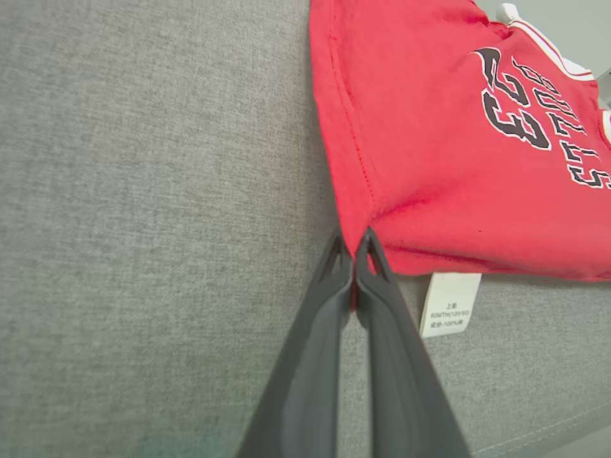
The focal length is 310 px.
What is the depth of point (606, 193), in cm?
25.9
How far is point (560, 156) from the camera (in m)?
0.253
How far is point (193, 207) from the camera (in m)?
0.110
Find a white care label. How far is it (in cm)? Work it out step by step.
Pixel: (449, 304)
Edge pixels: (440, 335), (457, 273)
Size in pixels = sqrt((457 - 440)^2 + (335 - 273)^2) = 64 px
Actual size ≈ 3.0 cm
Distance from the camera = focal length * actual size / size in pixels = 310 * 3.0 / 64 = 14.5 cm
